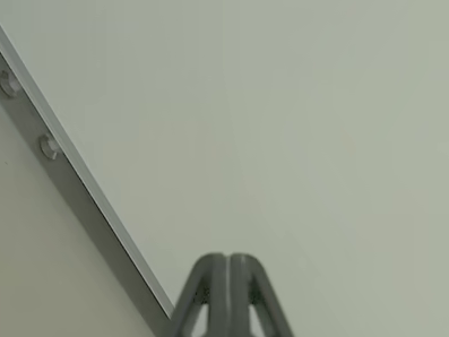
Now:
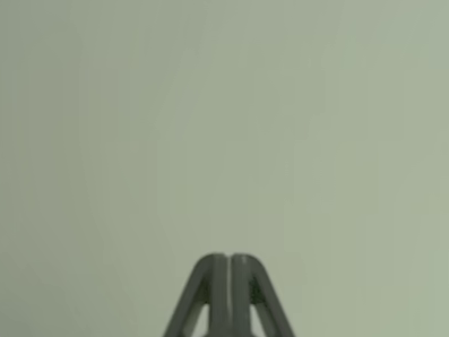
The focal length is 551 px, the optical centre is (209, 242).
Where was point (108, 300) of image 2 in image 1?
[288, 286]
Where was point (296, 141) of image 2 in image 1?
[445, 78]
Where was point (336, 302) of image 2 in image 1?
out of view
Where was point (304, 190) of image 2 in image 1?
out of view
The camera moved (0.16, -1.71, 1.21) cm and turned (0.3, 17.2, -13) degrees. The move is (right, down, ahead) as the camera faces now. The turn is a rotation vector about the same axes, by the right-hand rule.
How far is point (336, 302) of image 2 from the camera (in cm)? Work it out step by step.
Match in image 1: out of view, so can't triangulate
Estimated depth ≈ 75.2 cm
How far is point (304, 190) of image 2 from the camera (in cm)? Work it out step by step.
Match in image 1: out of view, so can't triangulate
Estimated depth ≈ 66.9 cm
